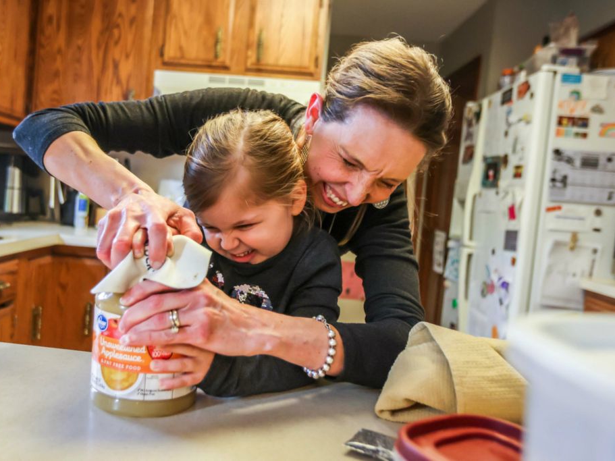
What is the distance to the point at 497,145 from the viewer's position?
9.75 ft

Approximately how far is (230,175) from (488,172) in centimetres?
260

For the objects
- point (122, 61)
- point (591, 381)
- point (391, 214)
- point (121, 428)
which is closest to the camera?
point (591, 381)

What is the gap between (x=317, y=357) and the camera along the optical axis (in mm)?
690

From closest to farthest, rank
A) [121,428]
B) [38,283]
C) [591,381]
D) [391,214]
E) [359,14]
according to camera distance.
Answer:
[591,381]
[121,428]
[391,214]
[38,283]
[359,14]

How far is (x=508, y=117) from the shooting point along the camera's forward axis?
2845mm

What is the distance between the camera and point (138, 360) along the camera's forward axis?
21.8 inches

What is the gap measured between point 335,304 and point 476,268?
2483mm

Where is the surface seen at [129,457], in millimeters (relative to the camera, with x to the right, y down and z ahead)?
(-167, 214, 487)

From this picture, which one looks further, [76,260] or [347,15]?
[347,15]

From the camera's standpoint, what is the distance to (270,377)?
0.68 metres

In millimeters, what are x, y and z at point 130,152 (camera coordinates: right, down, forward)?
(-409, -181, 1195)

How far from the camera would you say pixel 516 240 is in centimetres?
262

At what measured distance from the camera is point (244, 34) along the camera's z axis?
2660 millimetres

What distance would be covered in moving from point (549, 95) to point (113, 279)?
99.0 inches

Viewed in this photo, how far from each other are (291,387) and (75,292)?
1887 mm

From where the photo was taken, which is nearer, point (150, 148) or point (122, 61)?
point (150, 148)

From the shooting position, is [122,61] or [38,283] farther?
[122,61]

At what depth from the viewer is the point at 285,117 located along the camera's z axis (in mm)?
1170

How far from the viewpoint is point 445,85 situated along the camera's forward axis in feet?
3.39

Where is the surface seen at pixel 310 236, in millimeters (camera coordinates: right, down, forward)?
(6, 10, 879)

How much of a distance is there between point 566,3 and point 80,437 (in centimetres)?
405

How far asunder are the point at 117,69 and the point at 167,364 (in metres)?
2.42
